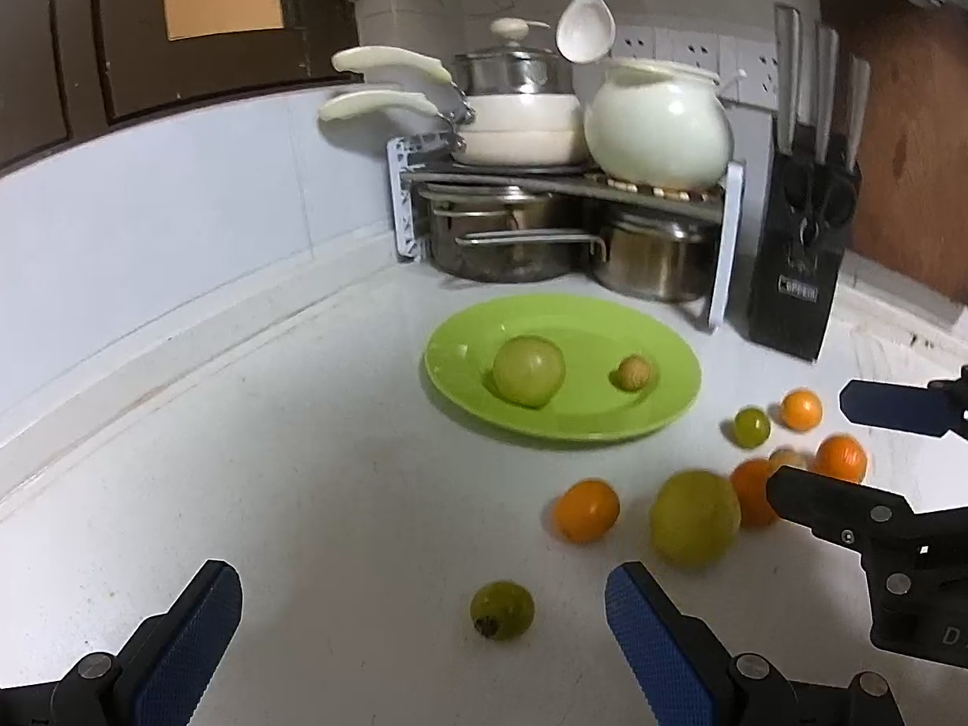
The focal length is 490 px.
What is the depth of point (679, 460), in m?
0.290
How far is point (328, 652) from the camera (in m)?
0.210
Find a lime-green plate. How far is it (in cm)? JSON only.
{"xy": [597, 332], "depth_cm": 42.1}
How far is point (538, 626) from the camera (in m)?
0.212
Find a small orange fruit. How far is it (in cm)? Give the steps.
Location: (584, 514)
Endpoints: (562, 536), (611, 487)
Size in pixels = sqrt((611 - 562)^2 + (536 - 487)^2) = 69 px
True size: about 3.6 cm
Depth = focal length * true size / size in pixels = 490 * 3.6 / 69 = 25.6 cm
